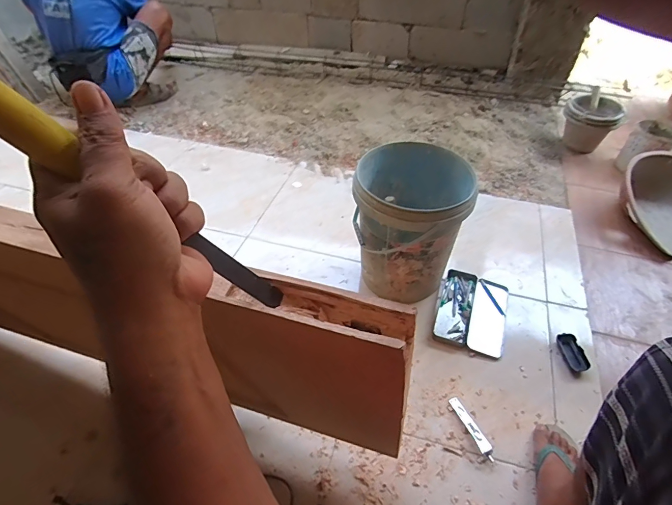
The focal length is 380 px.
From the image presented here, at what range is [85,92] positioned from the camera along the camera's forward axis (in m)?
0.234

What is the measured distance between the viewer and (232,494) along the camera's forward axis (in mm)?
241

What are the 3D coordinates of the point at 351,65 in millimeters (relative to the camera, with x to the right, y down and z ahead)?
(95, -1071, 2233)

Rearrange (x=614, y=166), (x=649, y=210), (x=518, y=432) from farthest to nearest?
(x=614, y=166) > (x=649, y=210) > (x=518, y=432)

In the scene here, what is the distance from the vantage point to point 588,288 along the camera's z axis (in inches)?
46.39

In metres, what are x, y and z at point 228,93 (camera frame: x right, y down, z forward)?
(-0.542, -0.813, 2.039)

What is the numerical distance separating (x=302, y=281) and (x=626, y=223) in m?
1.580

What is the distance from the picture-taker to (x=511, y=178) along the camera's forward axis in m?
1.584

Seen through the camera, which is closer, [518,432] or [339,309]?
[339,309]

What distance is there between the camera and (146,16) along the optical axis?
1808 millimetres

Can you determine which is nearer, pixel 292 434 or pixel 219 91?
pixel 292 434

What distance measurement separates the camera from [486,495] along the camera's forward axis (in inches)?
30.16

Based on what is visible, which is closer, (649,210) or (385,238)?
(385,238)

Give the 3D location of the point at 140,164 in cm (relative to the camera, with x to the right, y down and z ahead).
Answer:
(-12.2, -5.5, 25.3)

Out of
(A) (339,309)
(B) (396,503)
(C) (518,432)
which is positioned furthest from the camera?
(C) (518,432)

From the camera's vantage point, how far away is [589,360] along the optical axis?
0.954 metres

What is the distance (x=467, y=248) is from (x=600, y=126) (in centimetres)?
101.6

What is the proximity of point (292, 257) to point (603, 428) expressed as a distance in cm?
96.5

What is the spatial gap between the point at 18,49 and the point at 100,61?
0.755m

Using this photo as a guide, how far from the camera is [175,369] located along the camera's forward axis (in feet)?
0.757

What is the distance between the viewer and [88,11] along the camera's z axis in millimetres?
1731

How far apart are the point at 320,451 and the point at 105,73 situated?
191.1 centimetres

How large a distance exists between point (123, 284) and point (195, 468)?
0.117 m
